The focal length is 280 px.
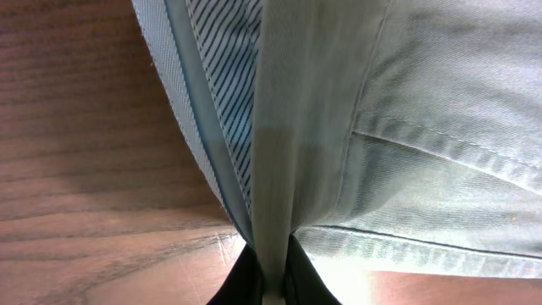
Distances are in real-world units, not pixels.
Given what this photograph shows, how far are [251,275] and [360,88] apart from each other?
0.059 metres

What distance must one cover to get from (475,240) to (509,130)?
0.047m

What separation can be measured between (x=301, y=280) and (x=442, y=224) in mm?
70

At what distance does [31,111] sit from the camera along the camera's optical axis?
8.5 cm

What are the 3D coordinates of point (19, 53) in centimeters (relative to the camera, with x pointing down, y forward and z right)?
(-2.9, 7.9, -7.4)

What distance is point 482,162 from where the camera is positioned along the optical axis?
3.63 inches

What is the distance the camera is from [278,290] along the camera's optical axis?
0.076 meters

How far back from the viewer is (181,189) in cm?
9.8

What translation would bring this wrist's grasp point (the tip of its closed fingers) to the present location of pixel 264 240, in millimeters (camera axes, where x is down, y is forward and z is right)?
(-7, -13, -2)

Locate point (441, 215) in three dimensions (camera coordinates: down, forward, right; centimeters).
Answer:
(2.3, 10.1, 6.2)

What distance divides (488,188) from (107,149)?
0.133 metres

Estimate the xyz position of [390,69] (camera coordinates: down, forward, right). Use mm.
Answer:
(-24, 80, 34)

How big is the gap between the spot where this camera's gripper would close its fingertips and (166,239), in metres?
0.041

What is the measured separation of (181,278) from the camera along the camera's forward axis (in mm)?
112

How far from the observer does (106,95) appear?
0.085 m

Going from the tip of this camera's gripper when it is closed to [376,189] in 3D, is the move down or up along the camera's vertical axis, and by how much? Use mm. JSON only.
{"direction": "up", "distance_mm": 22}

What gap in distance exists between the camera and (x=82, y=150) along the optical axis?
0.297ft

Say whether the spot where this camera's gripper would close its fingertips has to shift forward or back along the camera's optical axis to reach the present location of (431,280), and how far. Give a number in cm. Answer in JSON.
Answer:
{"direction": "forward", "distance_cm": 2.9}

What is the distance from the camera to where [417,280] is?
0.123 m

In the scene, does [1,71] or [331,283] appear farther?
[331,283]

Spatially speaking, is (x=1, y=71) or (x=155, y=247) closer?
(x=1, y=71)

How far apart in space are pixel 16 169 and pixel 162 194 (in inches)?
1.87

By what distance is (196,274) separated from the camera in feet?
0.367

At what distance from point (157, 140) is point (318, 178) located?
2.14 inches

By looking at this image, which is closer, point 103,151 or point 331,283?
point 103,151
